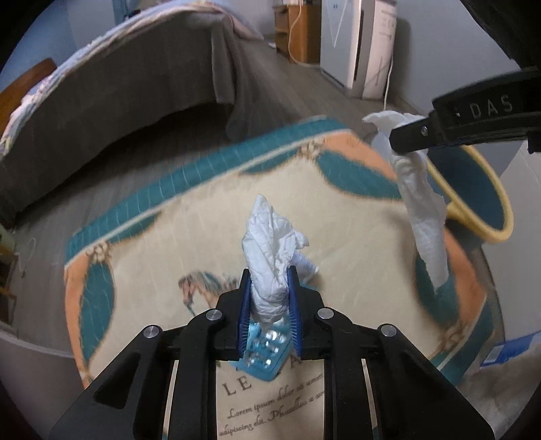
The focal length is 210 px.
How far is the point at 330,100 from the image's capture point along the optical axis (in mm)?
835

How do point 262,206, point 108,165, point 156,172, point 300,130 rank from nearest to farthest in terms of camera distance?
point 262,206, point 300,130, point 156,172, point 108,165

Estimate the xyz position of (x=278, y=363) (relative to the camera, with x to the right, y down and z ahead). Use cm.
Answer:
(0.7, 12.1, 15.1)

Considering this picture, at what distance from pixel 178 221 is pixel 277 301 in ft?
0.576

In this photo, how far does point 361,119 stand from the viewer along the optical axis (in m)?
0.739

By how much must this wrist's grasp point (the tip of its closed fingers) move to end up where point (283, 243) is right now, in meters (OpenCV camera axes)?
(0.009, -0.021, 0.008)

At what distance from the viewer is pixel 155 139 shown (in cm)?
73.8

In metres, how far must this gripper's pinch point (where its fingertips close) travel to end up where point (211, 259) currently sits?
0.100

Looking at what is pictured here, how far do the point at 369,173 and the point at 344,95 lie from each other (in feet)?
2.923

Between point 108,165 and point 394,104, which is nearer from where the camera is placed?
point 108,165

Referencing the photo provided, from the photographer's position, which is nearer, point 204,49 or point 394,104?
point 204,49

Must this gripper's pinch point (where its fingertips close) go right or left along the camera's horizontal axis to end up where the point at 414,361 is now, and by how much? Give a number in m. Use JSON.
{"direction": "right", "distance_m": 0.048}

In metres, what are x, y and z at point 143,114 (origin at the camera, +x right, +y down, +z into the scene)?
(-0.428, -0.366, 0.536)

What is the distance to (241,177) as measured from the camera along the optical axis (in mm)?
256

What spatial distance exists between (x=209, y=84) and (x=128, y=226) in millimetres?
514

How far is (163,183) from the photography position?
0.253 metres

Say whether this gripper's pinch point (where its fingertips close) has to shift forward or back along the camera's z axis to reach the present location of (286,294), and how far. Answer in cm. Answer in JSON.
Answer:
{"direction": "back", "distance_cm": 2.6}

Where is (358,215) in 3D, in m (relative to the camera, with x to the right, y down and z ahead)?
(0.099, -0.009, 0.221)

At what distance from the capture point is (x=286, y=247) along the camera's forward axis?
0.137 m

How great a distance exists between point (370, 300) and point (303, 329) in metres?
0.138

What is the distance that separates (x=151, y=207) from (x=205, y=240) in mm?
93

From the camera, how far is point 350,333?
0.207ft

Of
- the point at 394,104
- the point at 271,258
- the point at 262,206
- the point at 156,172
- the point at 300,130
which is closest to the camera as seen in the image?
the point at 271,258

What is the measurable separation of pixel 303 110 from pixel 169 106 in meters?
0.533

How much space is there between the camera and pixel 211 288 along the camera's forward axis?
0.637 ft

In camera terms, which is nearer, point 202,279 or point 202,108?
point 202,279

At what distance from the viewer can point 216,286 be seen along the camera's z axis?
0.195 meters
